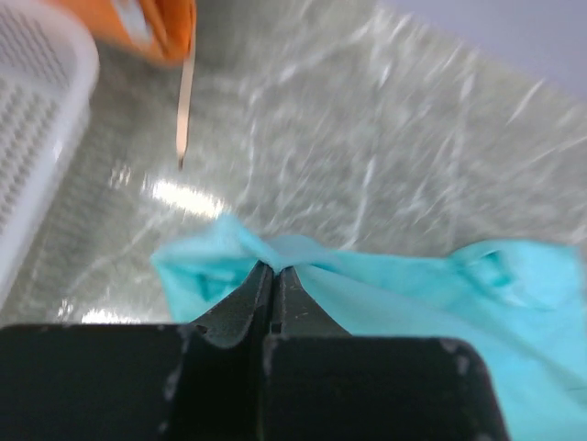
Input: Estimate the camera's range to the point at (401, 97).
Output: 39.1 centimeters
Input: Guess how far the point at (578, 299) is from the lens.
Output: 41.7 centimeters
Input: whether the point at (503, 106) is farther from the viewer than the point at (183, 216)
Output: Yes
